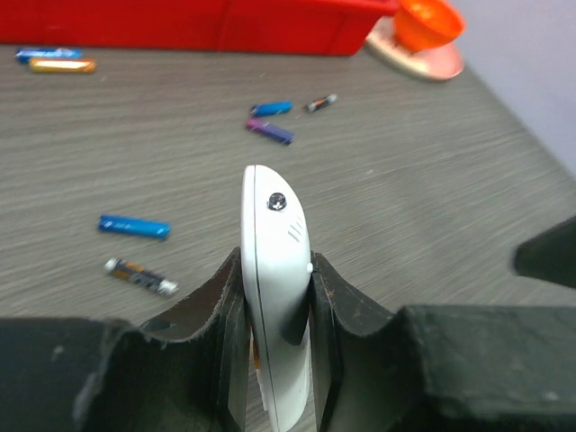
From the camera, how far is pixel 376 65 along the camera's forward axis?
1.554ft

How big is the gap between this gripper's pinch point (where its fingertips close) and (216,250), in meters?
0.105

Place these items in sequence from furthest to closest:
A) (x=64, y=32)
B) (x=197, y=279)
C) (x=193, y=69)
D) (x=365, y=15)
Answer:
(x=365, y=15)
(x=193, y=69)
(x=64, y=32)
(x=197, y=279)

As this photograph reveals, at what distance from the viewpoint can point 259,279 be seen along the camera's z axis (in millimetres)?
96

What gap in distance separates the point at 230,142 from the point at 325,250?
122 mm

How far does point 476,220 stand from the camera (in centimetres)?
37.0

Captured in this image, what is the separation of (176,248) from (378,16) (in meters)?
0.348

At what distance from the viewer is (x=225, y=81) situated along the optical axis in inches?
13.47

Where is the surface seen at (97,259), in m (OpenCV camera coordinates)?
(-0.115, 0.025, 0.211)

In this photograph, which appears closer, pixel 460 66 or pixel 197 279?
pixel 197 279

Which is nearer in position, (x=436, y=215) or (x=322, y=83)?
(x=436, y=215)

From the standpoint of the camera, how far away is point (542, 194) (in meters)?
0.451

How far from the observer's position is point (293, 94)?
14.64 inches

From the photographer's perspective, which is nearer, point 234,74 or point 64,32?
point 64,32

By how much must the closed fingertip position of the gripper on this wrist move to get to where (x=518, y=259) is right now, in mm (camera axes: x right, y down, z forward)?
(112, 1, 16)

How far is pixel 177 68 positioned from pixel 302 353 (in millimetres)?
295

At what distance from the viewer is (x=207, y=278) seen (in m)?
0.230

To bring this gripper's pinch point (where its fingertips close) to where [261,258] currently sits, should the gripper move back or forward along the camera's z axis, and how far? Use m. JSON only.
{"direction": "back", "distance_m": 0.055}

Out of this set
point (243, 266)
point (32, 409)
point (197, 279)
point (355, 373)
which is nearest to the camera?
point (32, 409)

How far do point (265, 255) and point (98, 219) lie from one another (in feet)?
0.573

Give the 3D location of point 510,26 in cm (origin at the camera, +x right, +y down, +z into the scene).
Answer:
(35.6, -30.7, 56.0)

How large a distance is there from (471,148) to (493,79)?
232 millimetres

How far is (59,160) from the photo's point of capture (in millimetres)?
236

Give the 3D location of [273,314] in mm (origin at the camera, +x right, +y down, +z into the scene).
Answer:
(-5, 29, 105)

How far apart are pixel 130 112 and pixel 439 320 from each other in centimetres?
29.9

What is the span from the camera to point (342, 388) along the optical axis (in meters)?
0.065

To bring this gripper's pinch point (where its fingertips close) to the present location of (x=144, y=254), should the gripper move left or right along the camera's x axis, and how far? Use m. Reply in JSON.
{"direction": "left", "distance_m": 0.088}
